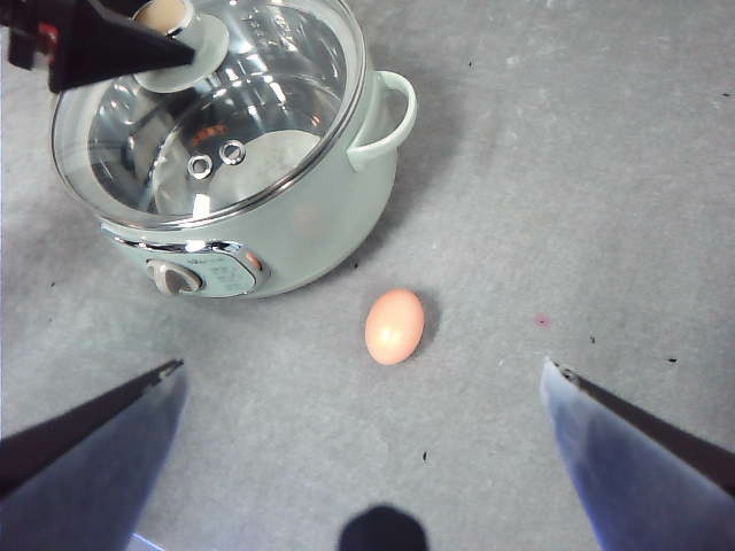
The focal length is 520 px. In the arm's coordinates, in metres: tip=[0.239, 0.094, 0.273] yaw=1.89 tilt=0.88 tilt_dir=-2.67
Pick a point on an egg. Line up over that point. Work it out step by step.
Egg: at (395, 325)
Going straight down, the gripper lands at: (441, 489)
Offset right in the image ≈ -0.025 m
Offset up in the image ≈ 0.107 m
Image right, in the arm's axes = (cos(yaw), sin(yaw)) = (cos(1.89), sin(1.89)) = (-0.314, 0.949)
Image up, in the arm's axes = (-sin(yaw), cos(yaw)) = (-0.949, -0.314)
Move = offset right · image right + offset up · image up = -0.025 · (-0.314, 0.949) + 0.107 · (-0.949, -0.314) = (-0.094, -0.057) m
New position = tip + move = (0.239, 0.094) + (-0.094, -0.057) = (0.145, 0.037) m
Length of the move = √((-0.094)² + (-0.057)²) = 0.110 m
Lined up to begin with (within 0.02 m)? 0.110 ≥ 0.02, so no
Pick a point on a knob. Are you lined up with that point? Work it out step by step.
Knob: at (209, 48)
Going straight down, the gripper lands at: (441, 489)
Offset right in the image ≈ -0.126 m
Offset up in the image ≈ 0.252 m
Image right, in the arm's axes = (cos(yaw), sin(yaw)) = (cos(1.89), sin(1.89)) = (-0.314, 0.949)
Image up, in the arm's axes = (-sin(yaw), cos(yaw)) = (-0.949, -0.314)
Move = offset right · image right + offset up · image up = -0.126 · (-0.314, 0.949) + 0.252 · (-0.949, -0.314) = (-0.200, -0.199) m
New position = tip + move = (0.239, 0.094) + (-0.200, -0.199) = (0.039, -0.105) m
Length of the move = √((-0.200)² + (-0.199)²) = 0.282 m
Lined up (within 0.02 m)? 0.282 ≥ 0.02, so no
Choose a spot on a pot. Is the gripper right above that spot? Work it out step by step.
Pot: at (323, 218)
Going straight down, the gripper lands at: (441, 489)
Offset right in the image ≈ -0.068 m
Offset up in the image ≈ 0.169 m
Image right, in the arm's axes = (cos(yaw), sin(yaw)) = (cos(1.89), sin(1.89)) = (-0.314, 0.949)
Image up, in the arm's axes = (-sin(yaw), cos(yaw)) = (-0.949, -0.314)
Move = offset right · image right + offset up · image up = -0.068 · (-0.314, 0.949) + 0.169 · (-0.949, -0.314) = (-0.139, -0.118) m
New position = tip + move = (0.239, 0.094) + (-0.139, -0.118) = (0.100, -0.024) m
Length of the move = √((-0.139)² + (-0.118)²) = 0.182 m
Lined up (within 0.02 m)? 0.182 ≥ 0.02, so no
